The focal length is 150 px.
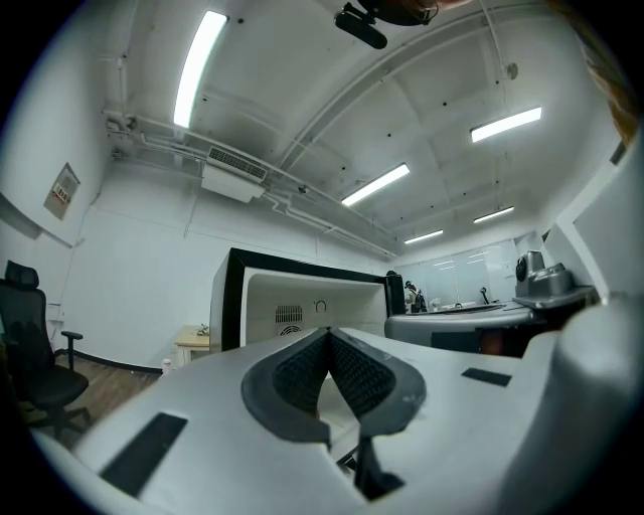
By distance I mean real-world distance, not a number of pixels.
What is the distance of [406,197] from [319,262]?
8.677 feet

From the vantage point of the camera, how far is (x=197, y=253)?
1.795m

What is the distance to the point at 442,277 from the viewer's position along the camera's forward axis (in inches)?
159.13

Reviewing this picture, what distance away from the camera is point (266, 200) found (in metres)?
2.690

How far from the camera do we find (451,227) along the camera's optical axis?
403.6cm

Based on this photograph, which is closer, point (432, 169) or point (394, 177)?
point (394, 177)

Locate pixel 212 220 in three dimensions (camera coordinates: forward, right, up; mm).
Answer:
(2010, -1708, 541)

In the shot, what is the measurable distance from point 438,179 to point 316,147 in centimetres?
269.8

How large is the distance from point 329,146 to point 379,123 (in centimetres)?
84.5

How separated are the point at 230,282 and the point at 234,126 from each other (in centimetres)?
246.6

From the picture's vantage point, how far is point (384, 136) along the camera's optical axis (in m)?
1.910

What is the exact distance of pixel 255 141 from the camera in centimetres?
177.3

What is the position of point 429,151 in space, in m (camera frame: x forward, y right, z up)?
(2.060, 1.874, 1.862)

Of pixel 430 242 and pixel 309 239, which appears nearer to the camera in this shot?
pixel 309 239

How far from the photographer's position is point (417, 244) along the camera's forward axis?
4753 mm

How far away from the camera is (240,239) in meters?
2.258

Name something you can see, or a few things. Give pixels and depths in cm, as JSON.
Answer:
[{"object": "fridge", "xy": [293, 301], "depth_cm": 43.1}]

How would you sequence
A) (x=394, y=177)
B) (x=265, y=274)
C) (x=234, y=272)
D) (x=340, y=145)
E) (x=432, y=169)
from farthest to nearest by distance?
1. (x=432, y=169)
2. (x=340, y=145)
3. (x=394, y=177)
4. (x=265, y=274)
5. (x=234, y=272)
